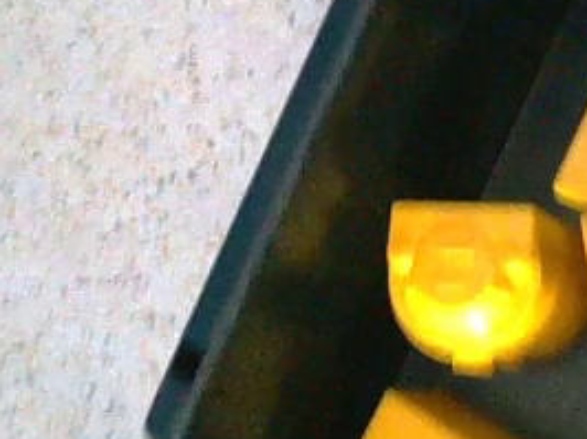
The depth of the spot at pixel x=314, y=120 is sixteen centimetres.
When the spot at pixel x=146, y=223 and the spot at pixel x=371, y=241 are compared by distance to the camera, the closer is the spot at pixel x=371, y=241.
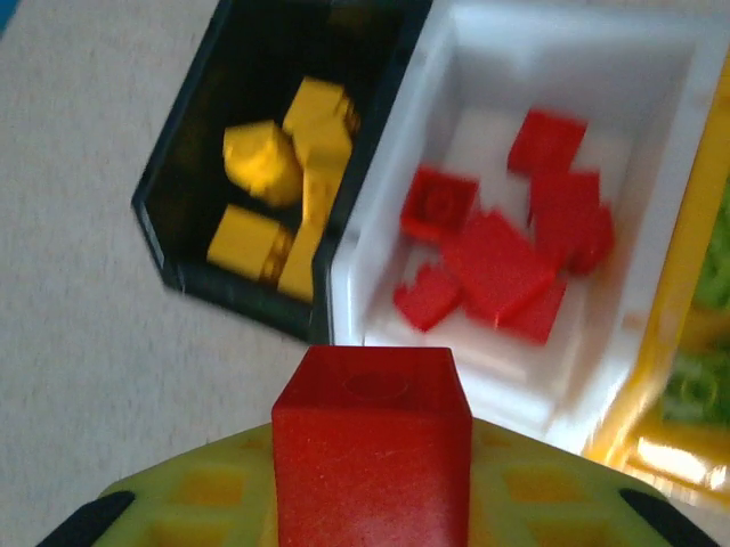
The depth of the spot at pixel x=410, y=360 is eight centimetres.
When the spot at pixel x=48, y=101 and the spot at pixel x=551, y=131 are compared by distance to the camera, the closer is the spot at pixel x=551, y=131.
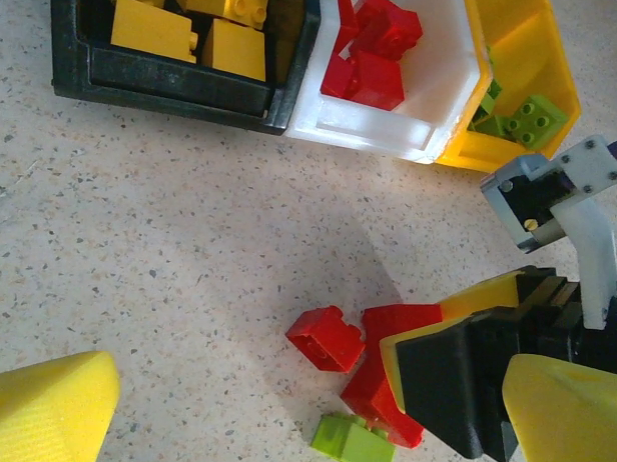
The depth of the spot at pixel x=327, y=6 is twenty-one centimetres.
